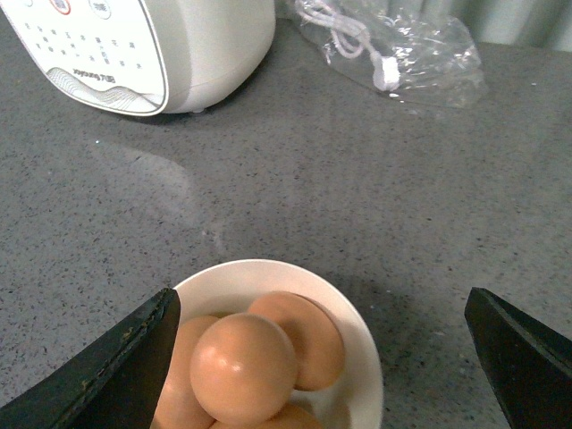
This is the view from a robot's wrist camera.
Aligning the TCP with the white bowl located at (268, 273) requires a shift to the left.
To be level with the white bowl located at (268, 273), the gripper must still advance 76 mm.
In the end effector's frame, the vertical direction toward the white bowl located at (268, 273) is down.
